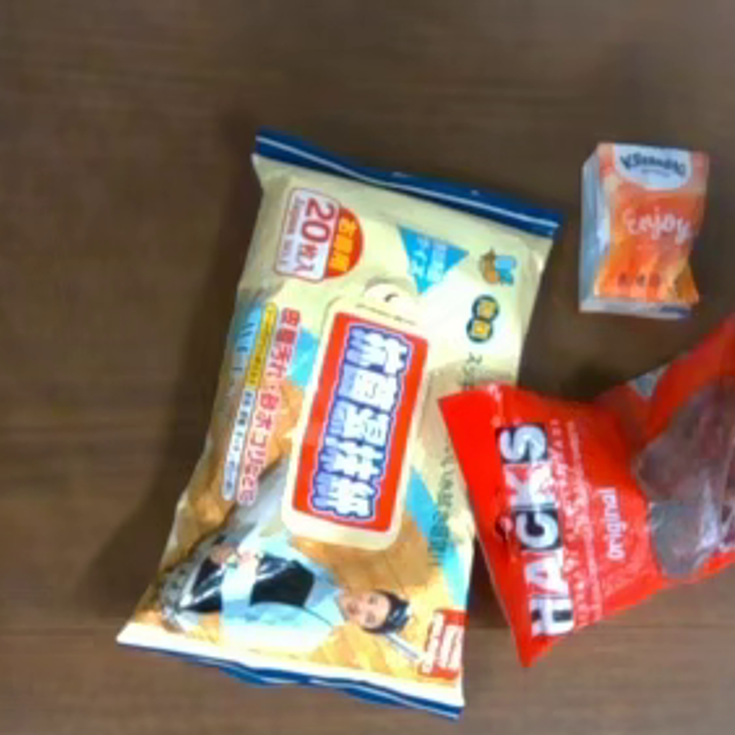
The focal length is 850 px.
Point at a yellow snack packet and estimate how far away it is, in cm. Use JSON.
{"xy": [308, 595], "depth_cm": 32.2}
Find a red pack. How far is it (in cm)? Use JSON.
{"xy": [632, 486], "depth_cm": 34.7}
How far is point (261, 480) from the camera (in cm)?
32.8
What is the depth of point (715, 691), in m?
0.38
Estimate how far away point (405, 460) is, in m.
0.34
